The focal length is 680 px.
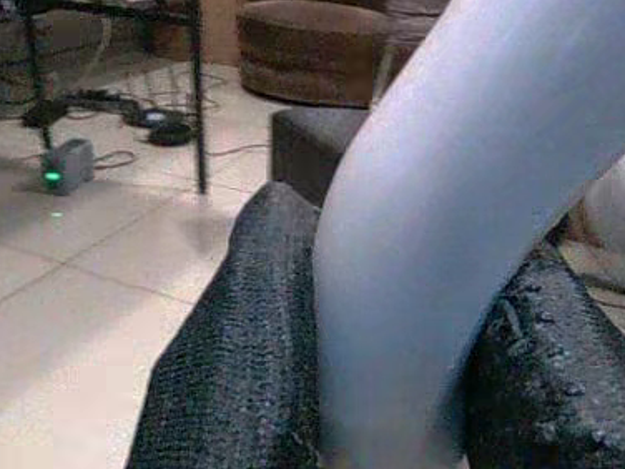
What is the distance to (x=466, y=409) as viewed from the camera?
7.7 centimetres

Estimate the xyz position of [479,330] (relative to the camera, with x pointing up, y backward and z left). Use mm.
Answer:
(-10, -73, -18)

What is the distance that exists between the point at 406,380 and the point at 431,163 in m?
0.02

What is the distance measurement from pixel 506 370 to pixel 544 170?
0.064 ft

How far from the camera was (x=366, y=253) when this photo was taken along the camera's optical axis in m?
0.07

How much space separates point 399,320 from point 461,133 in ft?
0.07

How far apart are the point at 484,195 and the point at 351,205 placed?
15 millimetres

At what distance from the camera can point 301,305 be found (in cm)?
7.2

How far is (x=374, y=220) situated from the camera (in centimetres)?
7.0

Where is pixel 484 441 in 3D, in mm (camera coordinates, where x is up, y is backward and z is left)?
(-20, -68, -17)

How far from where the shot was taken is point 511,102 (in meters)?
0.06

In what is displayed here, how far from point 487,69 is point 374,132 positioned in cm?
1.5

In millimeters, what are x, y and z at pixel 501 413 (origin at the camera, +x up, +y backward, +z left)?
(-17, -65, -18)

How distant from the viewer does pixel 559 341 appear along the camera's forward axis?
0.06 meters

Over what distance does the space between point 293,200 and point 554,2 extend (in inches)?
1.73

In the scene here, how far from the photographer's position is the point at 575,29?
0.06 m

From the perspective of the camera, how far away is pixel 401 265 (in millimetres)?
69

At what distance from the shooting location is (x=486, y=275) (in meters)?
0.07
